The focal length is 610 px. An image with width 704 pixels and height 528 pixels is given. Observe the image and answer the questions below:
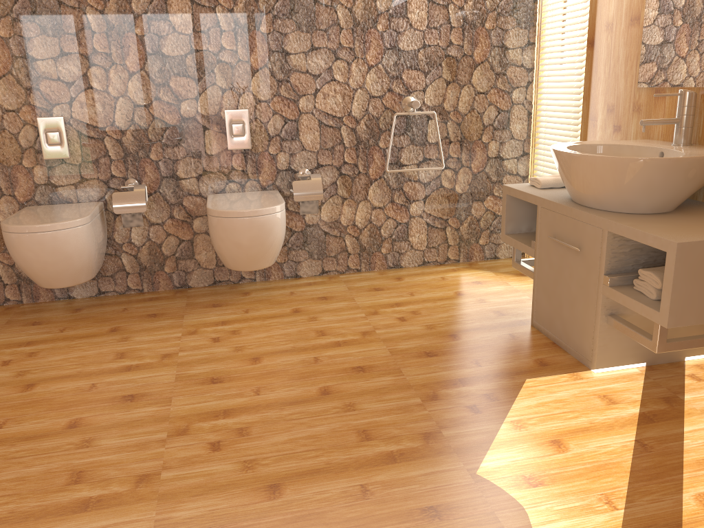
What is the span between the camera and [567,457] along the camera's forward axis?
173 centimetres

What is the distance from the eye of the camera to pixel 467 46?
10.7ft

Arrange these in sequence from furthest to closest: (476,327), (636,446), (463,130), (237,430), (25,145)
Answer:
1. (463,130)
2. (25,145)
3. (476,327)
4. (237,430)
5. (636,446)

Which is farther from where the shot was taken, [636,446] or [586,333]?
[586,333]

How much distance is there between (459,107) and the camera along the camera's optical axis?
3.34 meters

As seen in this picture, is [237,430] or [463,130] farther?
[463,130]

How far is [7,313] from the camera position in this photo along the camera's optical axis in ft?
9.93

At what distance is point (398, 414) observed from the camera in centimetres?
199

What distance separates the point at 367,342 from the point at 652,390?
1072 millimetres

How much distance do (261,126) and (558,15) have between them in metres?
1.72

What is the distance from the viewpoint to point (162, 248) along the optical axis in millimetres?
3207

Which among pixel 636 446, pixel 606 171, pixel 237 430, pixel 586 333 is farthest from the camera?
pixel 586 333

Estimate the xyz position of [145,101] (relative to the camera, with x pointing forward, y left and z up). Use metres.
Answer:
(3.00, 1.02, 0.80)

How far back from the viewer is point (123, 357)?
2480 mm

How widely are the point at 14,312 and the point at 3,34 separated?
4.34ft

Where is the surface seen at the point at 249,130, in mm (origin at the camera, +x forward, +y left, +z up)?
(3125, 527, 685)

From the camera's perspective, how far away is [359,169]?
3.31m

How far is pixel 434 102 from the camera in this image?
3297mm

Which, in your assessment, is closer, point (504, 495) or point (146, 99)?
point (504, 495)

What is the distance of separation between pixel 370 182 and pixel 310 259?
54 centimetres

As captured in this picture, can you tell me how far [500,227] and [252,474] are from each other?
2.34 metres

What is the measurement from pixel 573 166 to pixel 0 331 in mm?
2573

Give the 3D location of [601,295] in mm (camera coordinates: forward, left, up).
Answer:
(2136, -876, -110)
